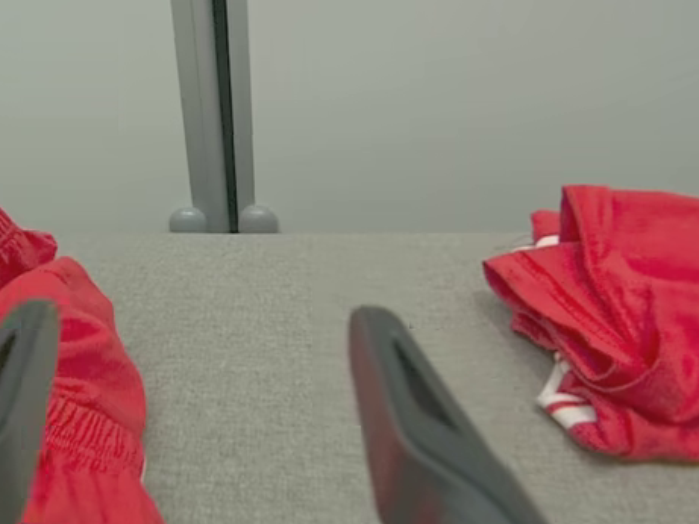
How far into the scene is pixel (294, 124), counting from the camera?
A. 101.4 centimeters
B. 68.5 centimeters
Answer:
B
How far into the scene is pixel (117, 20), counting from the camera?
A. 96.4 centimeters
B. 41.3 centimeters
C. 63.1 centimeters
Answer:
C
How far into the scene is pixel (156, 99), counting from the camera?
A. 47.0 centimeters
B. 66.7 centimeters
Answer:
B
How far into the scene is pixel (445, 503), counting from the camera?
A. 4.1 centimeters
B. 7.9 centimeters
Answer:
B
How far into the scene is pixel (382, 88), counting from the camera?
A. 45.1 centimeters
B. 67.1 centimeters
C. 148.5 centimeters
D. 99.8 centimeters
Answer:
B
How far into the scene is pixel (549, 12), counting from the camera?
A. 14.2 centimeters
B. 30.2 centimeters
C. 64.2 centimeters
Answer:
C
